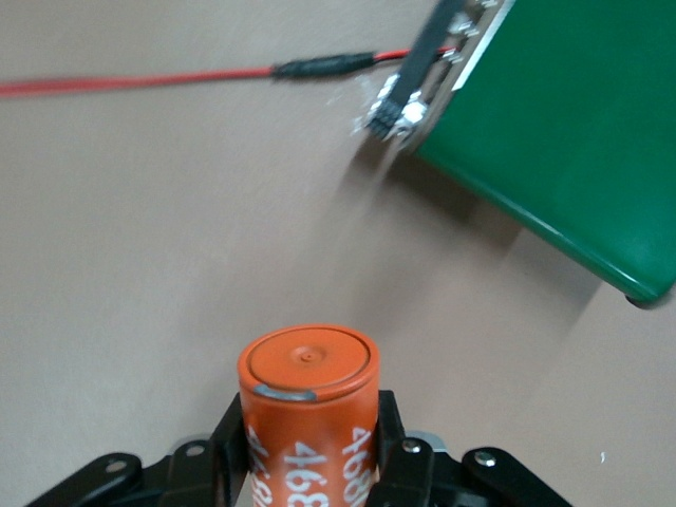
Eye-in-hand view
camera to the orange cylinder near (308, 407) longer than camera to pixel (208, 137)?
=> no
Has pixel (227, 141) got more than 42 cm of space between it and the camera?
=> no
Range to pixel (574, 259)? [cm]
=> about 21.1 cm
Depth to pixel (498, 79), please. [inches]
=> about 7.2 in
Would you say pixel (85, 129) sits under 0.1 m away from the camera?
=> no
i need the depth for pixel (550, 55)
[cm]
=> about 18.2 cm
